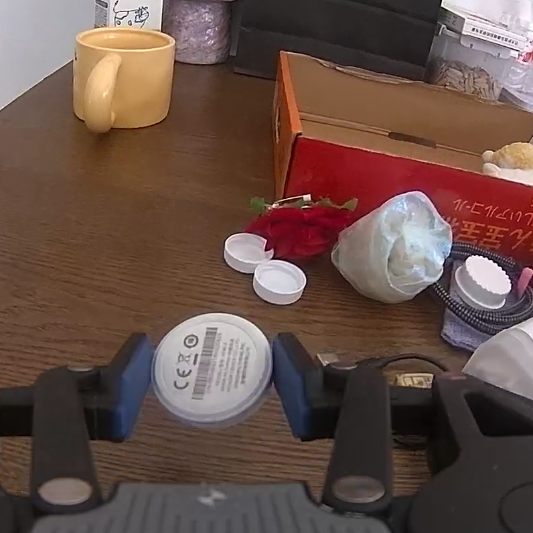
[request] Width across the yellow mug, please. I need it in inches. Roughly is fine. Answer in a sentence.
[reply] The yellow mug is roughly 4 inches across.
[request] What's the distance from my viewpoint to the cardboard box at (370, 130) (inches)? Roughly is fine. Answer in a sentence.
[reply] Relative to the camera, the cardboard box at (370, 130) sits at a depth of 21 inches.
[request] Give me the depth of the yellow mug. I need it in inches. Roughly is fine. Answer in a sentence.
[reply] The distance from the camera to the yellow mug comes out to 16 inches.
